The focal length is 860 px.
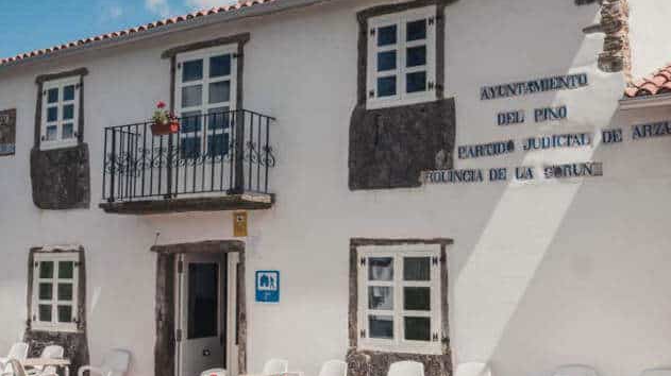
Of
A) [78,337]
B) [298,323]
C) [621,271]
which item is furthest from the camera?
[78,337]

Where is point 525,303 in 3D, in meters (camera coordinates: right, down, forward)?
(1.87, 1.14, 8.40)

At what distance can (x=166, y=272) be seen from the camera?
1132 centimetres

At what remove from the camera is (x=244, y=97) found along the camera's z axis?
10.8 metres

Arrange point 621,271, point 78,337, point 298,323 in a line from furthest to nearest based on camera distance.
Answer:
1. point 78,337
2. point 298,323
3. point 621,271

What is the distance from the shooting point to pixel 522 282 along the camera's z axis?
8429 millimetres

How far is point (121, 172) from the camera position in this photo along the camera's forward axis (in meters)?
11.6

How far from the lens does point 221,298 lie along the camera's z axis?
11.9m

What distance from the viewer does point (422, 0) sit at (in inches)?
368

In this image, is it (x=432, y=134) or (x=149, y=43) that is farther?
(x=149, y=43)

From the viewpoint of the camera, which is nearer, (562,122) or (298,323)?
(562,122)

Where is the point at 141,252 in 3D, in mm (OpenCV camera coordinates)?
(-2558, 849, 11519)

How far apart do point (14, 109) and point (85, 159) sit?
1.95 m

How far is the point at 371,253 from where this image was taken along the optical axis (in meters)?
9.48

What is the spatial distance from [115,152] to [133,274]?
1.66 m

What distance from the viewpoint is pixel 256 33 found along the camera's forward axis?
10.8m

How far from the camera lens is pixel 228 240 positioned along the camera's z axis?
10.7 metres

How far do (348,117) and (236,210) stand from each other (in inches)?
76.6

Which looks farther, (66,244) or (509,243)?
(66,244)

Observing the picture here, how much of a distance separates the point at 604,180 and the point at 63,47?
800 cm

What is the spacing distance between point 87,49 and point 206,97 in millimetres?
2217

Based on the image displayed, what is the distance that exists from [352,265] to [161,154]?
3.13 meters

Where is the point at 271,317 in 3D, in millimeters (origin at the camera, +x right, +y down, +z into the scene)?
(-754, 1532, 10273)
